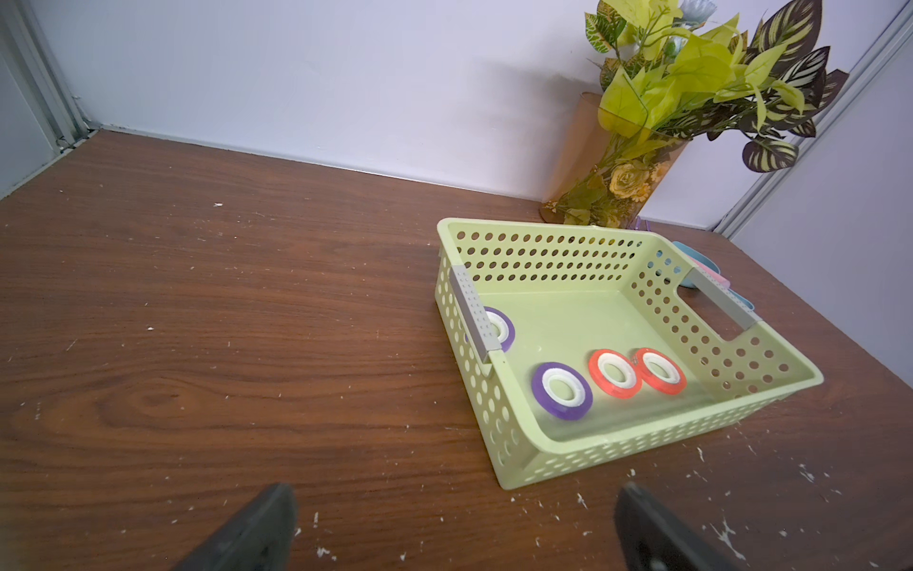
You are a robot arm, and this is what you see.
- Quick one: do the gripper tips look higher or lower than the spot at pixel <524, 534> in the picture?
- Higher.
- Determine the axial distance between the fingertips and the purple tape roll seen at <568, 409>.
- 15 cm.
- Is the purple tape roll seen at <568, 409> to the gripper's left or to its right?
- Right.
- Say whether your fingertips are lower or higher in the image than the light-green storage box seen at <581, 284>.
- Lower.
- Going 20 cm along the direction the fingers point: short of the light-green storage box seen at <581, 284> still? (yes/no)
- Yes.
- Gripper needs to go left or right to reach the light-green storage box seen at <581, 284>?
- Right.
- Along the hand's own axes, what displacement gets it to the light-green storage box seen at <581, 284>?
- 16 cm to the right, then 7 cm down, then 32 cm forward.
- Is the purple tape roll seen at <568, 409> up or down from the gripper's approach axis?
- Down.
